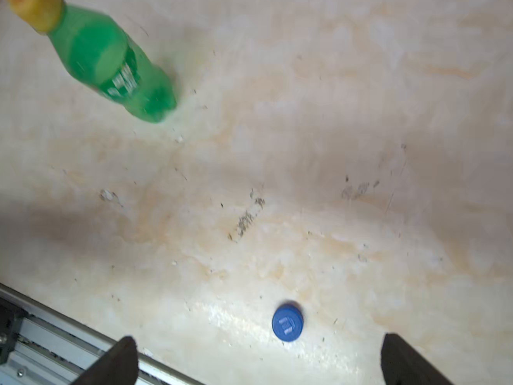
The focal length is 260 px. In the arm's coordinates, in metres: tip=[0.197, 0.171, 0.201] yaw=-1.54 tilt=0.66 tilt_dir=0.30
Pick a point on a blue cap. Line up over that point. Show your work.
Blue cap: pixel (287, 323)
Going straight down, the gripper lands at: (297, 288)
Error right in the picture ~ -0.009 m
Error up in the picture ~ -0.031 m
Picture right, in the arm's axes = (cos(yaw), sin(yaw)) = (cos(-1.54), sin(-1.54)) = (0.031, -1.000)
Picture up, in the arm's axes = (-sin(yaw), cos(yaw)) = (1.000, 0.031)
Move = error right * picture right + error up * picture up = -0.009 * (0.031, -1.000) + (-0.031) * (1.000, 0.031) = (-0.031, 0.008) m
Target = tip + move = (0.197, 0.171) + (-0.031, 0.008) = (0.166, 0.179) m
Distance to move = sqrt((-0.031)**2 + 0.008**2) = 0.032 m
Lined up to begin with (within 0.02 m)? 0.032 >= 0.02, so no
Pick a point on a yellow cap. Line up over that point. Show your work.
Yellow cap: pixel (37, 3)
Going straight down, the gripper lands at: (297, 288)
Error right in the picture ~ -0.171 m
Error up in the picture ~ 0.197 m
Picture right, in the arm's axes = (cos(yaw), sin(yaw)) = (cos(-1.54), sin(-1.54)) = (0.031, -1.000)
Picture up, in the arm's axes = (-sin(yaw), cos(yaw)) = (1.000, 0.031)
Move = error right * picture right + error up * picture up = -0.171 * (0.031, -1.000) + 0.197 * (1.000, 0.031) = (0.192, 0.177) m
Target = tip + move = (0.197, 0.171) + (0.192, 0.177) = (0.389, 0.348) m
Distance to move = sqrt(0.192**2 + 0.177**2) = 0.261 m
Lined up to begin with (within 0.02 m)? 0.261 >= 0.02, so no
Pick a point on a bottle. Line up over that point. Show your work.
Bottle: pixel (104, 60)
Going straight down, the gripper lands at: (297, 288)
Error right in the picture ~ -0.162 m
Error up in the picture ~ 0.192 m
Picture right, in the arm's axes = (cos(yaw), sin(yaw)) = (cos(-1.54), sin(-1.54)) = (0.031, -1.000)
Picture up, in the arm's axes = (-sin(yaw), cos(yaw)) = (1.000, 0.031)
Move = error right * picture right + error up * picture up = -0.162 * (0.031, -1.000) + 0.192 * (1.000, 0.031) = (0.187, 0.168) m
Target = tip + move = (0.197, 0.171) + (0.187, 0.168) = (0.384, 0.339) m
Distance to move = sqrt(0.187**2 + 0.168**2) = 0.251 m
Lined up to begin with (within 0.02 m)? 0.251 >= 0.02, so no
